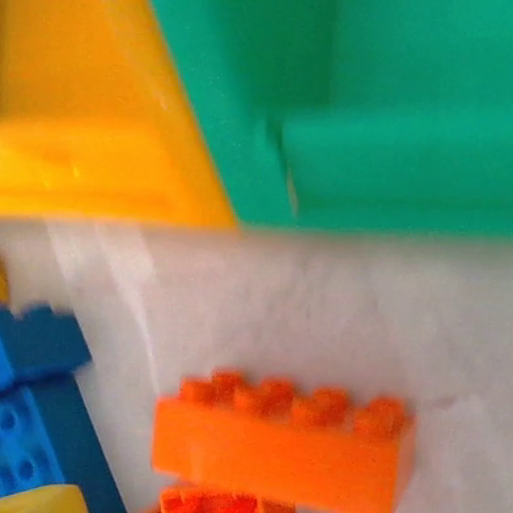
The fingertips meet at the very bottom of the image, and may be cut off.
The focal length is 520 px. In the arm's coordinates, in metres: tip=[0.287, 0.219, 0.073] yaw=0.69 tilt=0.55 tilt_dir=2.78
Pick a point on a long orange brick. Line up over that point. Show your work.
Long orange brick: pixel (283, 445)
Going straight down, the gripper lands at: (368, 472)
Gap right in the image ≈ -0.021 m
Gap up in the image ≈ 0.004 m
Image right, in the arm's axes = (cos(yaw), sin(yaw)) = (cos(0.69), sin(0.69)) = (0.771, 0.637)
Image up, in the arm's axes = (-sin(yaw), cos(yaw)) = (-0.637, 0.771)
Move = gap right × image right + gap up × image up = -0.021 × (0.771, 0.637) + 0.004 × (-0.637, 0.771) = (-0.019, -0.010) m
Target = tip + move = (0.287, 0.219) + (-0.019, -0.010) = (0.268, 0.209) m
Distance to move = √((-0.019)² + (-0.010)²) = 0.021 m
Already lined up (within 0.02 m)? 0.021 ≥ 0.02, so no
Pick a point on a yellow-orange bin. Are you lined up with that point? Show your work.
Yellow-orange bin: pixel (34, 131)
Going straight down, the gripper lands at: (368, 472)
Gap right in the image ≈ -0.076 m
Gap up in the image ≈ 0.079 m
Image right, in the arm's axes = (cos(yaw), sin(yaw)) = (cos(0.69), sin(0.69)) = (0.771, 0.637)
Image up, in the arm's axes = (-sin(yaw), cos(yaw)) = (-0.637, 0.771)
Move = gap right × image right + gap up × image up = -0.076 × (0.771, 0.637) + 0.079 × (-0.637, 0.771) = (-0.109, 0.012) m
Target = tip + move = (0.287, 0.219) + (-0.109, 0.012) = (0.178, 0.231) m
Distance to move = √((-0.109)² + 0.012²) = 0.110 m
Lined up (within 0.02 m)? 0.110 ≥ 0.02, so no
